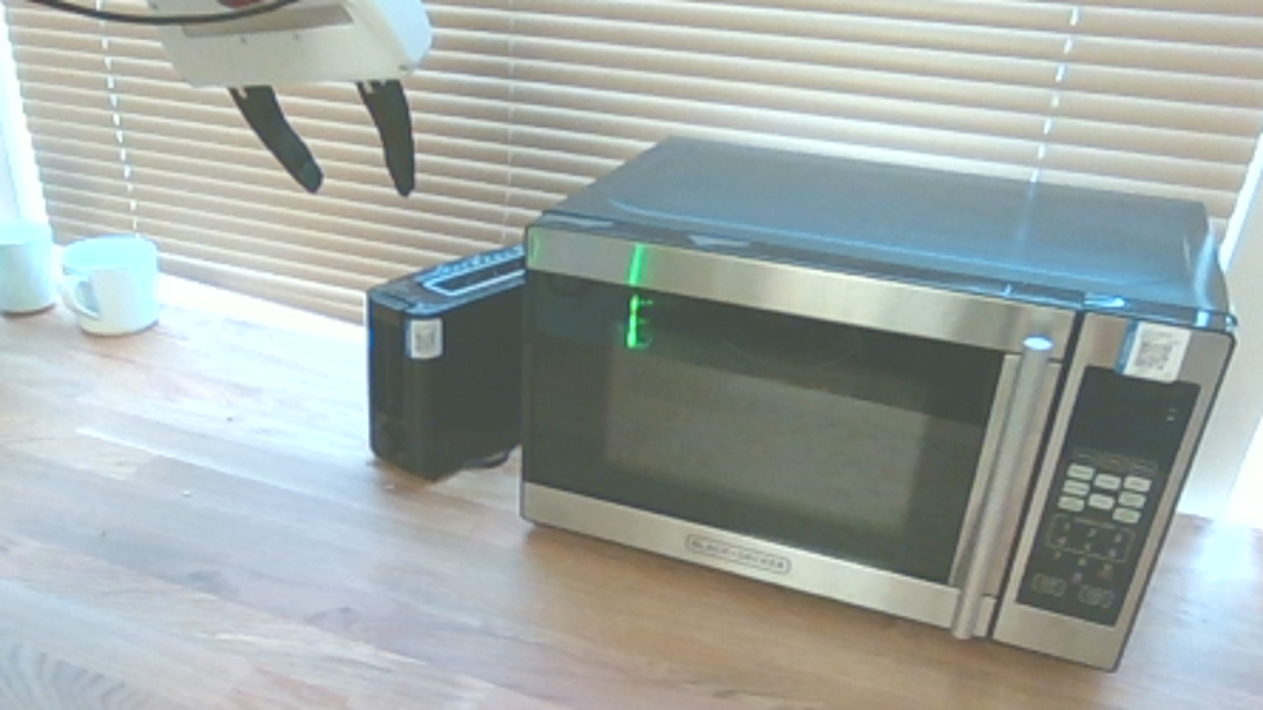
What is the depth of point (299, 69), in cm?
72.9
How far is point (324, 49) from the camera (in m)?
0.707
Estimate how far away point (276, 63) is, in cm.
73.3
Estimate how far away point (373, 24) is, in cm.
67.5
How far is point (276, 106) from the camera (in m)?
0.785
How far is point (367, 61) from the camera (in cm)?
70.1
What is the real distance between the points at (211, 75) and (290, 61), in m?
0.074
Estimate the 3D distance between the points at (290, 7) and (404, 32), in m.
0.079
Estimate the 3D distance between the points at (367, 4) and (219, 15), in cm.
12.4
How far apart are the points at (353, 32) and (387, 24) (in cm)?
3.1
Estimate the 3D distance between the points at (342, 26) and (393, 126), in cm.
7.7
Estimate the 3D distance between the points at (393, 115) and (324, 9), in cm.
8.1
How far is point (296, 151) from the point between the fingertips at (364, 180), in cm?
5.2
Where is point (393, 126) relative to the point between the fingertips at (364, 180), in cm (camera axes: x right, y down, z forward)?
2.8, -1.6, -7.1
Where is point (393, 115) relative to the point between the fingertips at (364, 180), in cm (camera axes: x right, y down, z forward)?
2.9, -2.3, -7.4
